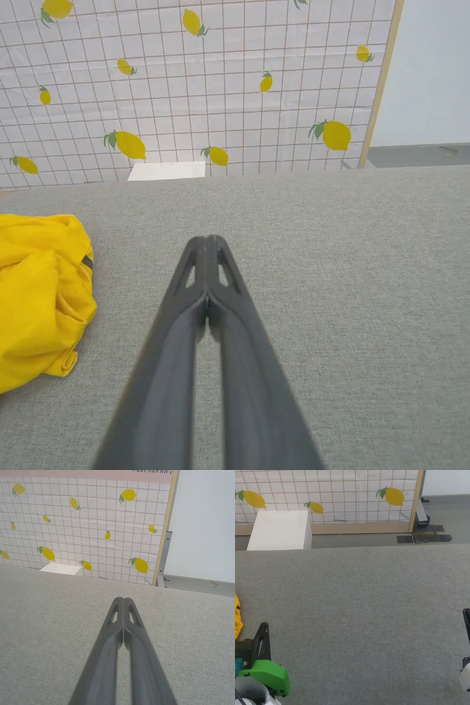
<question>Is the spot at pixel column 0, row 255 more remote from the camera than the spot at pixel column 254, row 110? Write 1 for yes and 0 for no.</question>
<answer>0</answer>
<question>Is the spot at pixel column 465, row 374 in front of the spot at pixel column 277, row 111, as seen from the camera? Write 1 for yes and 0 for no.</question>
<answer>1</answer>
<question>Report the depth value at the spot at pixel column 82, row 277. (Unit: inches)</question>
<answer>10</answer>
<question>How far does the camera sit from the spot at pixel column 390, row 41? (Unit: inches)</question>
<answer>31</answer>
